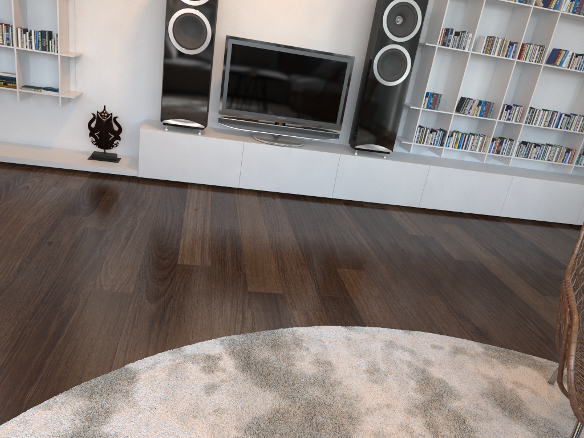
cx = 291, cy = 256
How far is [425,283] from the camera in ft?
8.03

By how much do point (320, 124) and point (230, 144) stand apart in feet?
2.10

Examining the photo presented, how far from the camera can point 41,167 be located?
10.3ft

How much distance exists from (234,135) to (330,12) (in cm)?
101

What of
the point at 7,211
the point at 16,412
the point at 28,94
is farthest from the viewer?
the point at 28,94

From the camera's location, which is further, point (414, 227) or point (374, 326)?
point (414, 227)

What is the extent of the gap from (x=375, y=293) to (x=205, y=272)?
76cm

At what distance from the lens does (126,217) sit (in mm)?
2615

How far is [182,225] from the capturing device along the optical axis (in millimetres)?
2636

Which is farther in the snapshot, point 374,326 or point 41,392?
point 374,326

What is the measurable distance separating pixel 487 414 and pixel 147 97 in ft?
9.28

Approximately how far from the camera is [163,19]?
3.17 m

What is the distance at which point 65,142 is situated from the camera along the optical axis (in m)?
3.39

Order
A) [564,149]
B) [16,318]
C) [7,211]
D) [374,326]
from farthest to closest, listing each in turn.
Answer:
[564,149] > [7,211] > [374,326] > [16,318]

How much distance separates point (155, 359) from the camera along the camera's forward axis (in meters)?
1.57

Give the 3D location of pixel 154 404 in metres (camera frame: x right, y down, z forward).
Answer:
(-0.38, 0.41, 1.38)

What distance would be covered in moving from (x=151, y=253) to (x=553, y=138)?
324 centimetres

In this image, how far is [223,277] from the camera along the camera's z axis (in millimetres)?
2167

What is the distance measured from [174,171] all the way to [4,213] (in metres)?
1.07

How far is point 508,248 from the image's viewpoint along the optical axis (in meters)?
3.13

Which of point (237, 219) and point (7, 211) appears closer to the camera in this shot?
point (7, 211)

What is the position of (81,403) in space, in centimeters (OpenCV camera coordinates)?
(-56, 39, 135)

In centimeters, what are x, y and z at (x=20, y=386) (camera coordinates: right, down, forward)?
(-74, 36, 138)
